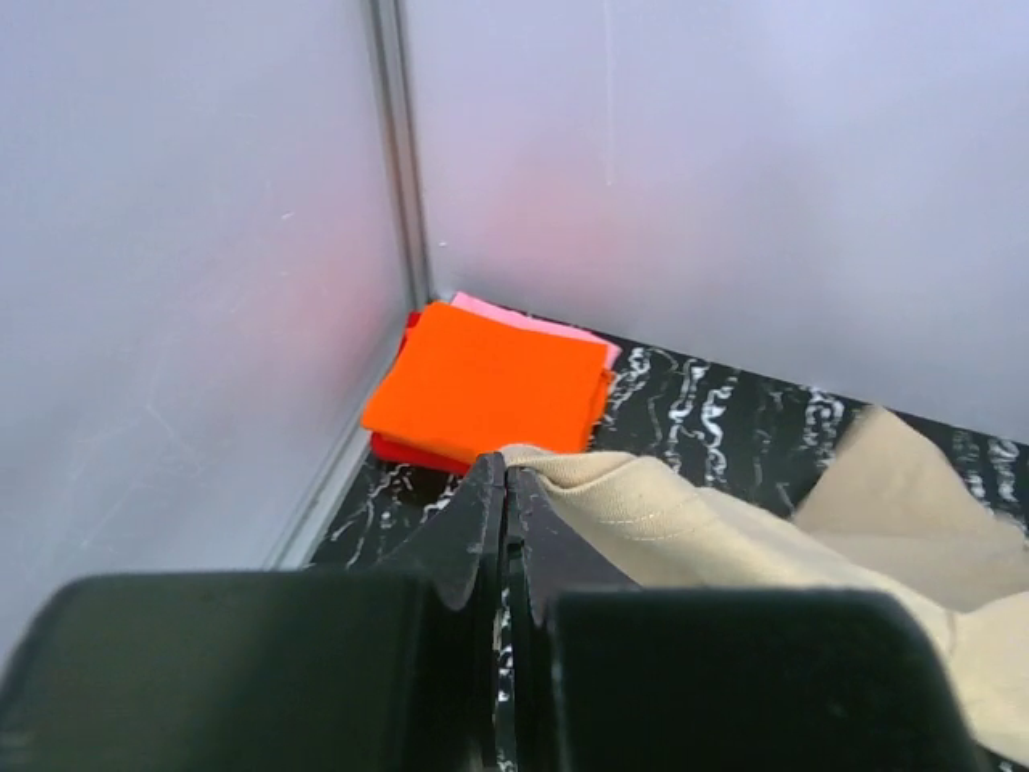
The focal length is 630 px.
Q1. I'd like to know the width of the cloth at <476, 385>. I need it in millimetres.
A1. 228

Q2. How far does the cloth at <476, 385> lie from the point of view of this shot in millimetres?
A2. 682

